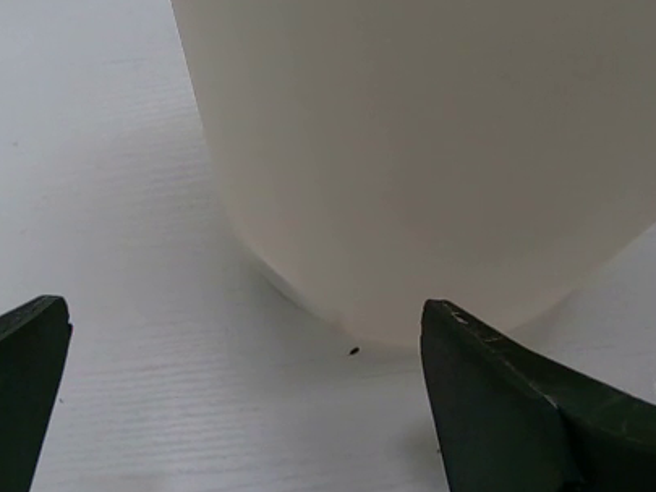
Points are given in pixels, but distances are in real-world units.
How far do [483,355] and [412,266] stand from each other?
0.075 m

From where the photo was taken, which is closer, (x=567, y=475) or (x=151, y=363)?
(x=567, y=475)

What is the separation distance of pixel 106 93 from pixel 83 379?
139 mm

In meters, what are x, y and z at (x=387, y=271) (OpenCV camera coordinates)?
(0.017, 0.007, 0.186)

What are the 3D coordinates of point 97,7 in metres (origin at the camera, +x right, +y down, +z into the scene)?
(-0.119, -0.124, 0.317)

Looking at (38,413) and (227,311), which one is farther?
(227,311)

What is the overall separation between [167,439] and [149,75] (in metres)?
0.172

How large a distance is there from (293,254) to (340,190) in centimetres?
5.2

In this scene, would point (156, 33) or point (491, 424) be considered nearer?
point (491, 424)

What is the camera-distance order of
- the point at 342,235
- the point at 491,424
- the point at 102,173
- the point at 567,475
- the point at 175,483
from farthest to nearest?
the point at 102,173, the point at 175,483, the point at 342,235, the point at 491,424, the point at 567,475

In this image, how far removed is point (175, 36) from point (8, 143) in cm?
9.6

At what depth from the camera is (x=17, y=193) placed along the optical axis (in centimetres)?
25.9

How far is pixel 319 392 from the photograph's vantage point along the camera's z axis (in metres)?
0.226

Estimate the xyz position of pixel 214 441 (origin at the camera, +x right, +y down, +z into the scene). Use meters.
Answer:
(-0.039, 0.067, 0.215)

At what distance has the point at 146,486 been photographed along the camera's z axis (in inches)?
8.11

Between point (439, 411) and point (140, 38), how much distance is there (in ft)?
0.817

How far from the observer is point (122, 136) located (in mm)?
277

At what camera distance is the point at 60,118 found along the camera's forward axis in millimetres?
280

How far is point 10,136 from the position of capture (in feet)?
0.898

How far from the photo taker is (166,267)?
0.246m

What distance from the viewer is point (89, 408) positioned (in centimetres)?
21.7

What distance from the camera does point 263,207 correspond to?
0.627ft

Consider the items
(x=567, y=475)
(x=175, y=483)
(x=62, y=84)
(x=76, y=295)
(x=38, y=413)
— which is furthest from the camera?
(x=62, y=84)
